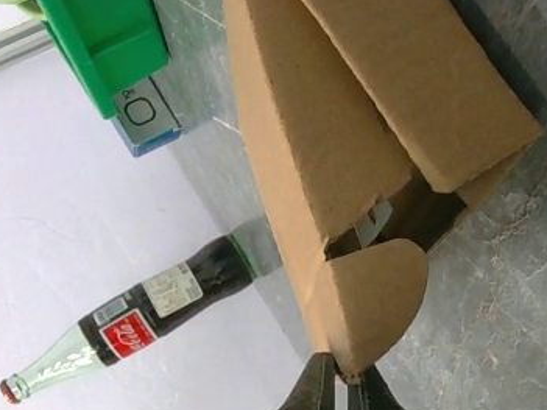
If an object at the centre and the plain brown cardboard paper box at (371, 98) were listed from right to left, would the plain brown cardboard paper box at (371, 98) be listed before or after the centre object? before
Which half of the frame is the worse place to drop a tool that must not touch the part of the plain brown cardboard paper box at (371, 98), right or left? right
